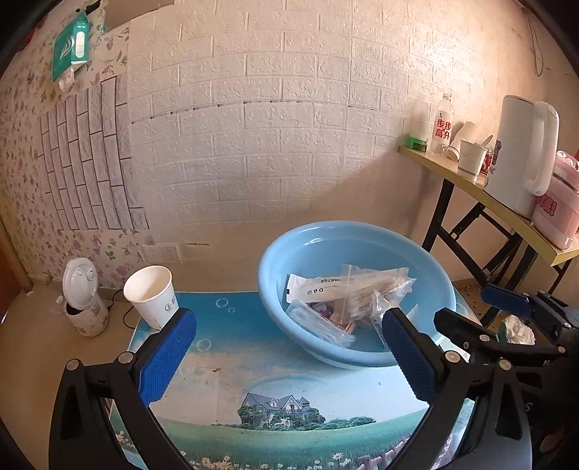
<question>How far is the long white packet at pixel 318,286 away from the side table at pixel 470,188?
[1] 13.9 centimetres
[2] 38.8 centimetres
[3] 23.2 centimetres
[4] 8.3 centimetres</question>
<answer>[2] 38.8 centimetres</answer>
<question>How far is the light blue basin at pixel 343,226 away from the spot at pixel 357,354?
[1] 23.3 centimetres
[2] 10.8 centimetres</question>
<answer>[1] 23.3 centimetres</answer>
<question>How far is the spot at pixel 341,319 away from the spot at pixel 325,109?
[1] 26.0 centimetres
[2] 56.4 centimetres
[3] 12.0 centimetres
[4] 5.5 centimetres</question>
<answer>[2] 56.4 centimetres</answer>
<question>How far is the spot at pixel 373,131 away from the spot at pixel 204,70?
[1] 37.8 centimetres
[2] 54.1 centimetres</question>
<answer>[2] 54.1 centimetres</answer>
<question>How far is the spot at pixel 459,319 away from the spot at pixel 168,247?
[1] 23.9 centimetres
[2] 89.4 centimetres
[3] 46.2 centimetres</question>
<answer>[2] 89.4 centimetres</answer>
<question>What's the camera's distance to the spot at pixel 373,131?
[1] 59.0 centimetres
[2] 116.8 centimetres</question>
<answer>[1] 59.0 centimetres</answer>
